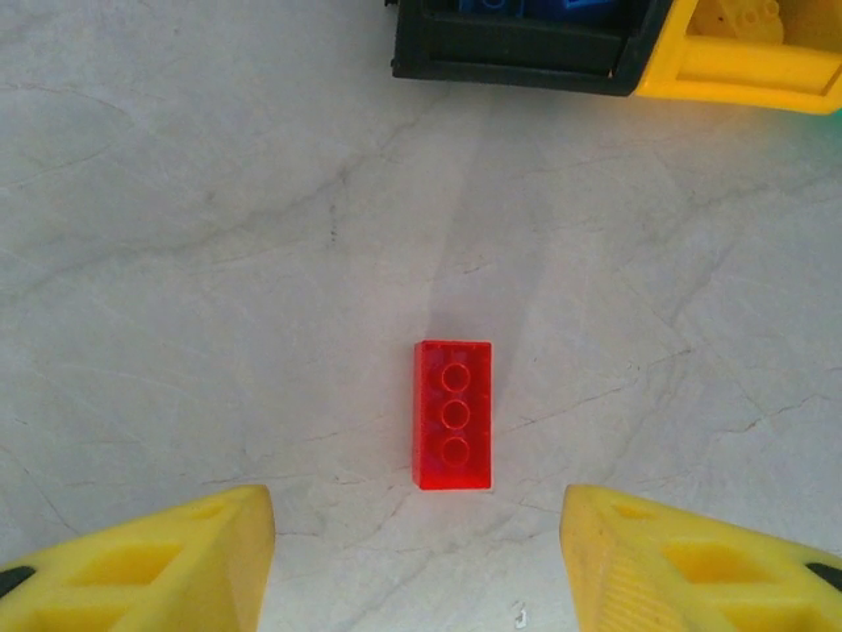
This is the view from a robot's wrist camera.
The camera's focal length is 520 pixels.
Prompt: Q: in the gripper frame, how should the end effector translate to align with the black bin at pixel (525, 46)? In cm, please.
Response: right by 5.1 centimeters; up by 8.1 centimeters

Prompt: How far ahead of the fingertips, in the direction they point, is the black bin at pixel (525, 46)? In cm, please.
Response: 19.5 centimeters

